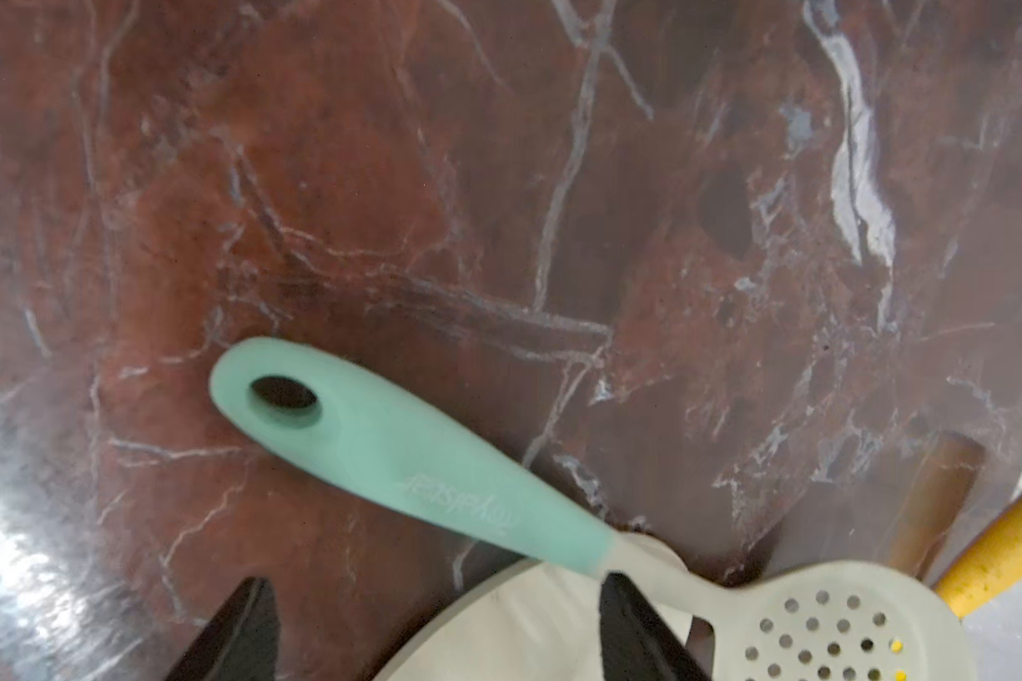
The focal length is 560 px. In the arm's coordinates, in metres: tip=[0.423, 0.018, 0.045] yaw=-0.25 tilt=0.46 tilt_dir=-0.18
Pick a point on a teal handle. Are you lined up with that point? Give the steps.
Teal handle: at (380, 443)
Spot straight below the gripper: (388, 501)
Error right in the picture ≈ -0.002 m
Error up in the picture ≈ 0.015 m
Picture right, in the arm's axes = (cos(yaw), sin(yaw)) = (cos(-0.25), sin(-0.25)) = (0.969, -0.247)
Picture up, in the arm's axes = (-sin(yaw), cos(yaw)) = (0.247, 0.969)
Move = error right · picture right + error up · picture up = -0.002 · (0.969, -0.247) + 0.015 · (0.247, 0.969) = (0.002, 0.015) m
Goal = tip + move = (0.423, 0.018) + (0.002, 0.015) = (0.425, 0.033) m
Distance to move = √(0.002² + 0.015²) = 0.015 m
Lined up (within 0.02 m)? 0.015 < 0.02, so yes
